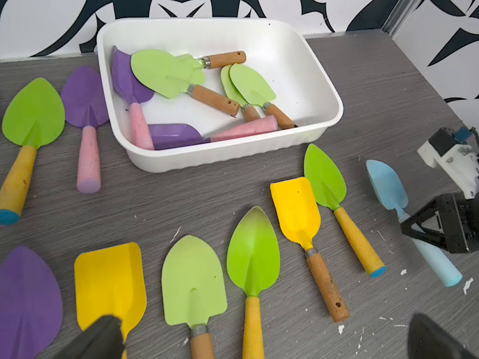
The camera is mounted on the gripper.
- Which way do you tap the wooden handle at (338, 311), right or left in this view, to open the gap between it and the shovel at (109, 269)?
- right
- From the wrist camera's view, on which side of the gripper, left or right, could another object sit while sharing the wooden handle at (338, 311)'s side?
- right
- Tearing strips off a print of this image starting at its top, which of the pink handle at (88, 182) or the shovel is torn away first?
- the pink handle
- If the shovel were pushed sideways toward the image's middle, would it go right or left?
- right
